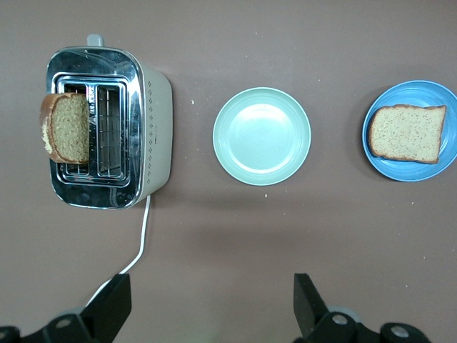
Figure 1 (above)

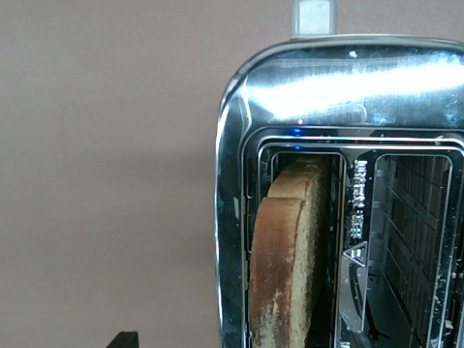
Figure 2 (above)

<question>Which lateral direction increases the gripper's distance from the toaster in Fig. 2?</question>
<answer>Left.</answer>
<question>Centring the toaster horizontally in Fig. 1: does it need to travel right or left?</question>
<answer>Right.</answer>
